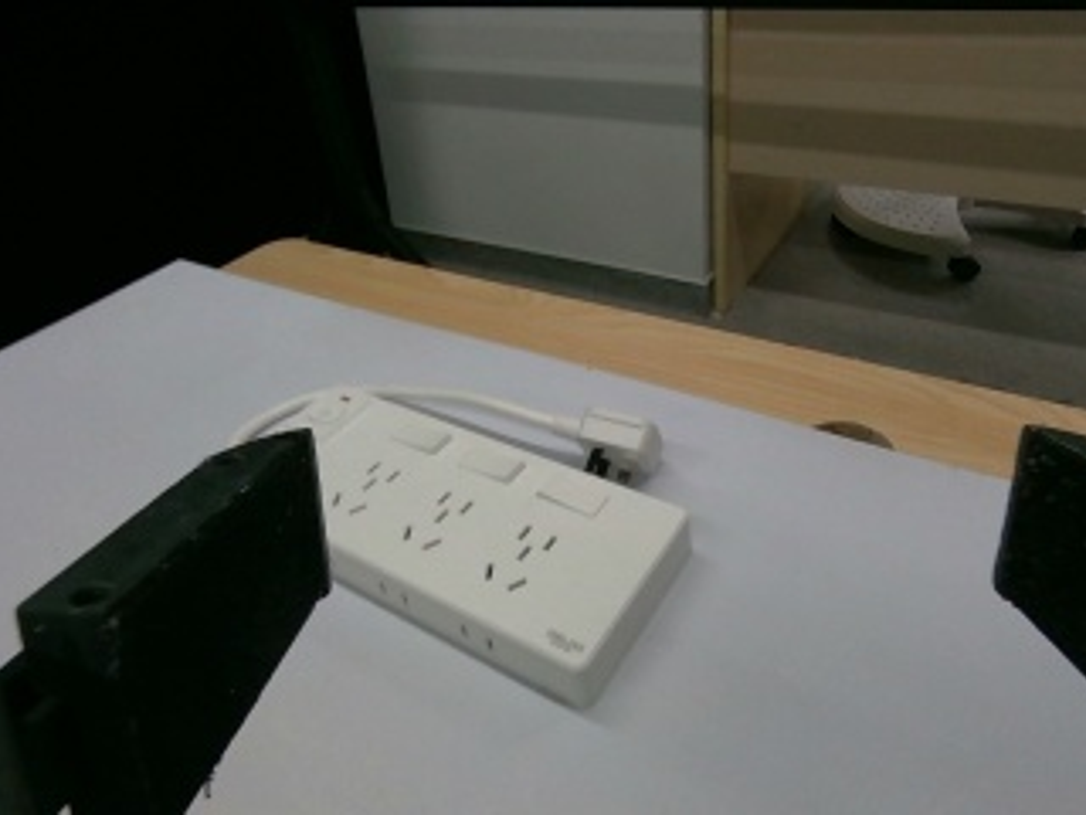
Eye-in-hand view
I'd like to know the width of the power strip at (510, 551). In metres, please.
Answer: Roughly 0.087 metres.
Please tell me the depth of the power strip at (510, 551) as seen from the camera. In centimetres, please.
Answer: About 29.5 centimetres.
